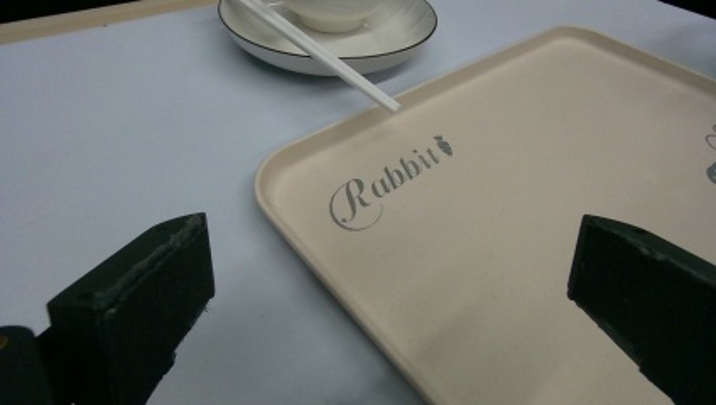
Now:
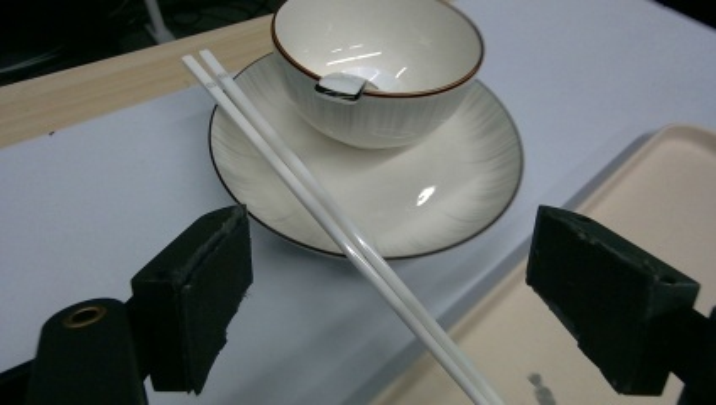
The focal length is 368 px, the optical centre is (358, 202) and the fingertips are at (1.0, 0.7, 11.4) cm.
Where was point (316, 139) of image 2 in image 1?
[293, 19]
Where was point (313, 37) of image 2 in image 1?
out of view
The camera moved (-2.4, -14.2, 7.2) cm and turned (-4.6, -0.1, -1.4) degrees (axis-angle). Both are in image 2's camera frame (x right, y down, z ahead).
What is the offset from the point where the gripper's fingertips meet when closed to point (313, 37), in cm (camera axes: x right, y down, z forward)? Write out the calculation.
Match in image 1: out of view, so can't triangulate
Depth by eye ~ 22.2 cm
Right of the camera = (x - centre x) * depth / focal length = (313 - 358) * 22.2 / 368 = -2.7 cm
Down from the camera = (y - centre y) * depth / focal length = (37 - 202) * 22.2 / 368 = -10.0 cm
Offset = (right, down, depth) - fingertips = (-2.7, -10.0, 22.2) - (1.0, 0.7, 11.4) = (-3.7, -10.7, 10.8) cm
Between the fingers? no
